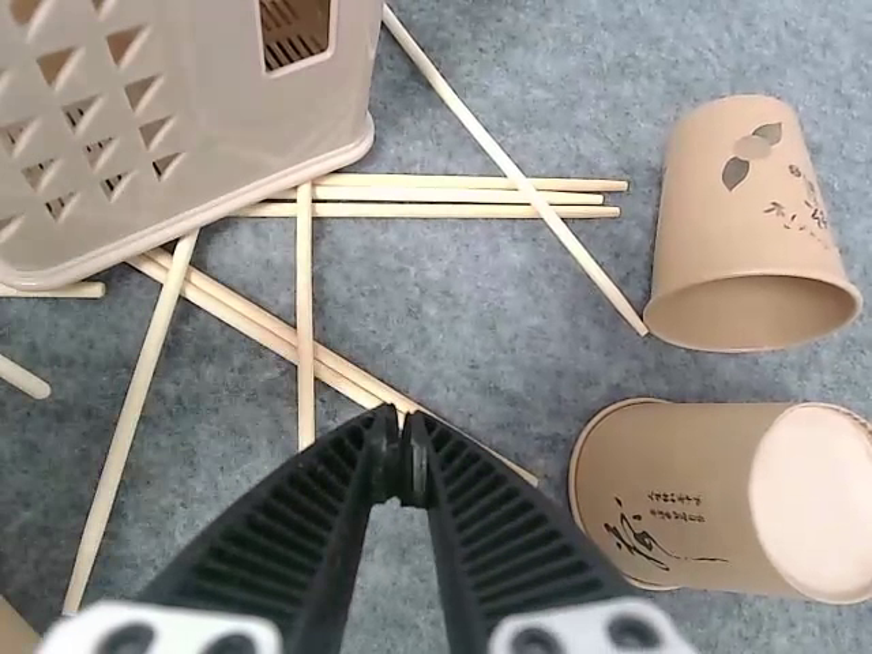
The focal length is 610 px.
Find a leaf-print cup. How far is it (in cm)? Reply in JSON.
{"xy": [750, 220], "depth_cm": 21.7}
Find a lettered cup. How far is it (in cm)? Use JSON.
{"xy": [715, 497], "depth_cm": 17.1}
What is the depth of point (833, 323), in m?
0.24
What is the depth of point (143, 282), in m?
0.22
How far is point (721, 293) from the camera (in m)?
0.27
